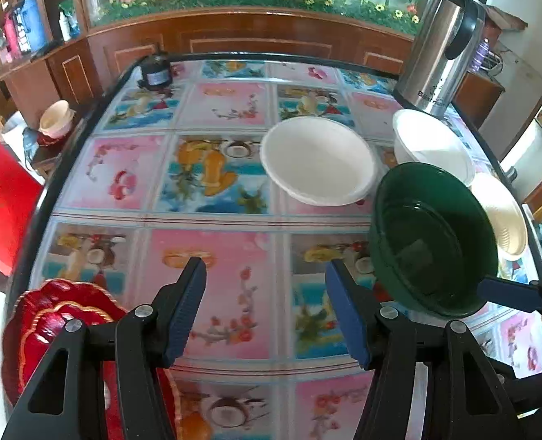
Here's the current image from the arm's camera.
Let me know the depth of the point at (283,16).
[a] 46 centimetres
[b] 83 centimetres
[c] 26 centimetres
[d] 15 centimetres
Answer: [b]
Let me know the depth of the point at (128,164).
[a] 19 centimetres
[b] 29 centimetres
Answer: [b]
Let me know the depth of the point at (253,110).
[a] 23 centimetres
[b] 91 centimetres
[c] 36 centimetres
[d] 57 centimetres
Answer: [c]
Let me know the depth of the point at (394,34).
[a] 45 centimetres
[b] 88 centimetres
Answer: [b]
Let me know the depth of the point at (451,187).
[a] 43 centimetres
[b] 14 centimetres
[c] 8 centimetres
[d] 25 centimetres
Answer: [d]
